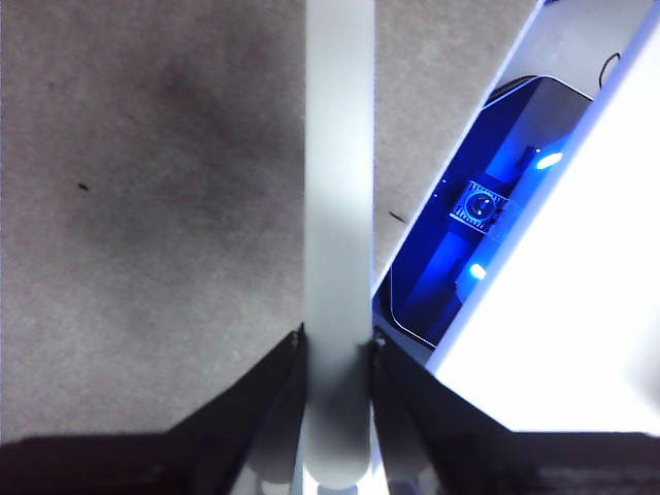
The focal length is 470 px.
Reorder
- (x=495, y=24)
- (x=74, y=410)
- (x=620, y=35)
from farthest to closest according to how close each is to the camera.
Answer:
(x=620, y=35) > (x=74, y=410) > (x=495, y=24)

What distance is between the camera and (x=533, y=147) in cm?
90.1

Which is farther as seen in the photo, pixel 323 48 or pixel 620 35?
pixel 620 35

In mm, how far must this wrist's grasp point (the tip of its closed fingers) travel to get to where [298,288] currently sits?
108

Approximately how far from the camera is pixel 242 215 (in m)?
0.236

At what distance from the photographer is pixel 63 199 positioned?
0.239 metres

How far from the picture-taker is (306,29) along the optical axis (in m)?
0.115

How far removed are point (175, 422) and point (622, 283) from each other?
0.238 m

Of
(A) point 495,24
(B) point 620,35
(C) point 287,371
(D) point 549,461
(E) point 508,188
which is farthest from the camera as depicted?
(B) point 620,35

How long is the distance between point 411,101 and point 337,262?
5.48 inches

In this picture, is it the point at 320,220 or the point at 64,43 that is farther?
the point at 64,43

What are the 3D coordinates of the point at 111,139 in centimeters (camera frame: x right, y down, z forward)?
(-11.2, -5.4, 23.4)

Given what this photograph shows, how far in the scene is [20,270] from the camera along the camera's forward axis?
9.58 inches

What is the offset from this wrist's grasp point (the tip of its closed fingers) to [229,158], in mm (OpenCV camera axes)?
(-54, -72, 100)

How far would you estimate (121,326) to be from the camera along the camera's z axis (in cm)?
24.4

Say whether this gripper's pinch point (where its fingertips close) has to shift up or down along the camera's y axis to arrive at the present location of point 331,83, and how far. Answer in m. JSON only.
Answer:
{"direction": "up", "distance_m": 0.067}

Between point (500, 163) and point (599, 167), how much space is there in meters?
0.713

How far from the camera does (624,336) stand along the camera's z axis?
0.774 feet

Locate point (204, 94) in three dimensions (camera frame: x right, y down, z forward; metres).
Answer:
(-0.065, -0.076, 0.230)

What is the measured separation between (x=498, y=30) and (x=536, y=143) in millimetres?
748

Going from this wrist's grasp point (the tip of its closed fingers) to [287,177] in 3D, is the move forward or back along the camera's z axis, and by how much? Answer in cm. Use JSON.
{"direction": "forward", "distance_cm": 10.0}

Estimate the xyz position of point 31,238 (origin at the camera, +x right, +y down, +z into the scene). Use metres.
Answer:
(-0.157, -0.005, 0.241)

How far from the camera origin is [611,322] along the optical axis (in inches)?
9.25

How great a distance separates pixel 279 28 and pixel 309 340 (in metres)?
0.170

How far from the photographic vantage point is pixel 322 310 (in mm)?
116

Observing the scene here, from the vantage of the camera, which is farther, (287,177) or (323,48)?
(287,177)

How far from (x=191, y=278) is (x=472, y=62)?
0.175 metres
